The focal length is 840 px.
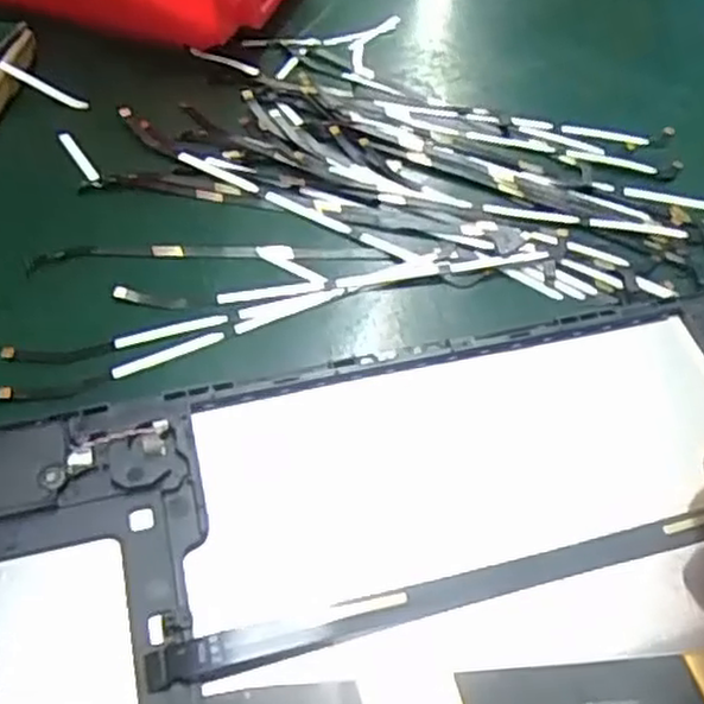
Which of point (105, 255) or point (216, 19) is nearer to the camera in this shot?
point (105, 255)

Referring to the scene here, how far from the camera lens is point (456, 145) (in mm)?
301

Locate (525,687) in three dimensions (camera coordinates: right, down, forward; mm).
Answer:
(34, 65, 165)

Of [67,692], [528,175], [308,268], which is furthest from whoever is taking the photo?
[528,175]

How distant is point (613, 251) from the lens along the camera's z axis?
269mm

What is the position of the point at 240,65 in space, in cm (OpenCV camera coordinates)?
(-4.3, -11.2, 32.4)

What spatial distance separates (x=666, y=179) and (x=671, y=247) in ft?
0.115

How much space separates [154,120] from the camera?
0.301 metres

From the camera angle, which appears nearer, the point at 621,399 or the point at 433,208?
the point at 621,399

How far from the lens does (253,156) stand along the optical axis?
0.957ft

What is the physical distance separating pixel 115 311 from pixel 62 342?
0.056 feet

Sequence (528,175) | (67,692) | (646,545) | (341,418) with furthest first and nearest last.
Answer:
(528,175), (341,418), (646,545), (67,692)

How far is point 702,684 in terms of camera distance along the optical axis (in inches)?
6.52

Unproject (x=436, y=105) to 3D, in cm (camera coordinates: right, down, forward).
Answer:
(3.2, -9.4, 31.5)

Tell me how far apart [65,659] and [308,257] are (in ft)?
0.458

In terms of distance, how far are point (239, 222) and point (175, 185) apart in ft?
0.093

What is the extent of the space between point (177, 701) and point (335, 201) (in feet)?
0.554

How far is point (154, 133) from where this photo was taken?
29.7 cm

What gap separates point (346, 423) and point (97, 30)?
8.56 inches

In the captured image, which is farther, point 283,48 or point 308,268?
point 283,48

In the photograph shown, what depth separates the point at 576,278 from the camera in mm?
262

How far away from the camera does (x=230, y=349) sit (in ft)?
0.795

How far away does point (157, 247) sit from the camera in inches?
10.38
